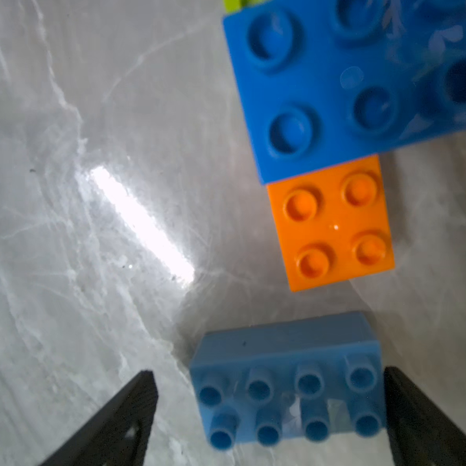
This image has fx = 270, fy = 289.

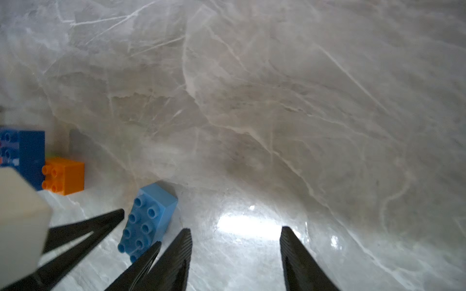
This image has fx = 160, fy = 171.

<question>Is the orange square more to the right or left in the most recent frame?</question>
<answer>left</answer>
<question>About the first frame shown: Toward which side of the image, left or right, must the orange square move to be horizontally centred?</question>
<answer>left</answer>
